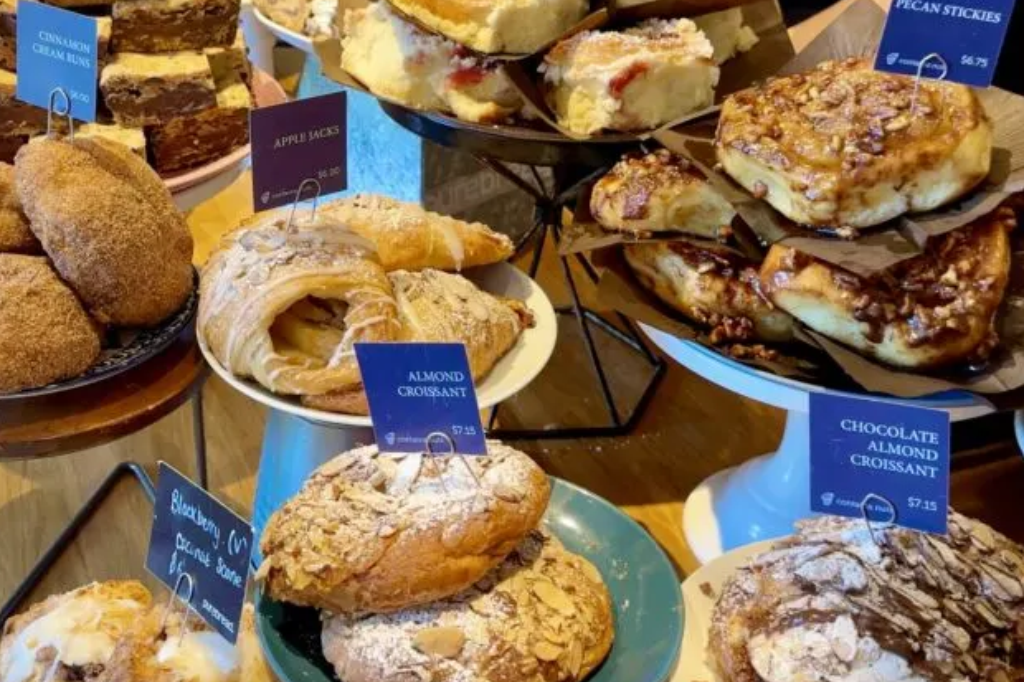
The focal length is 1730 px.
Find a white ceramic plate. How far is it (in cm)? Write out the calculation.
Pixel: (491, 385)
Edges: (240, 392), (555, 324)
Size in pixels = √((555 - 240)² + (392 - 324)²) = 322 px
Physical size ≈ 18.7 cm
Depth = focal length × physical size / size in pixels = 1730 × 18.7 / 322 = 100.5 cm
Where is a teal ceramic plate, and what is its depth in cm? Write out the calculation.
Pixel: (580, 537)
Edges: (263, 644), (679, 583)
Size in pixels = √((679 - 263)² + (644 - 583)²) = 420 px
Physical size ≈ 20.6 cm
Depth = focal length × physical size / size in pixels = 1730 × 20.6 / 420 = 84.9 cm
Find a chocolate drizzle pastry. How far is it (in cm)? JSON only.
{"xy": [887, 615], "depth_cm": 78.6}
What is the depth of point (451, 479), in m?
0.838
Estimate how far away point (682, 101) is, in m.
1.099
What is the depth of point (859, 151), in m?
0.916
